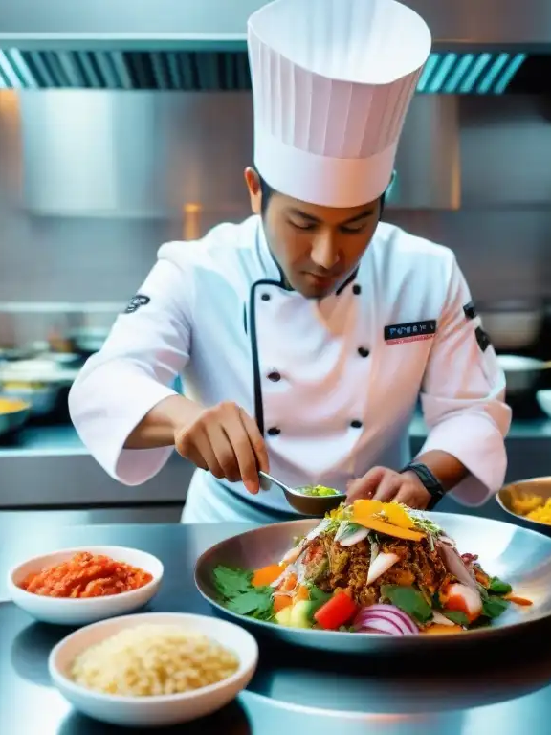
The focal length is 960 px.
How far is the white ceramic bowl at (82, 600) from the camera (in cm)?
147.9
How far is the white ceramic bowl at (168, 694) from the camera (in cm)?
115.7
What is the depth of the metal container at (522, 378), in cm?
402.0
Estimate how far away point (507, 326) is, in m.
4.801
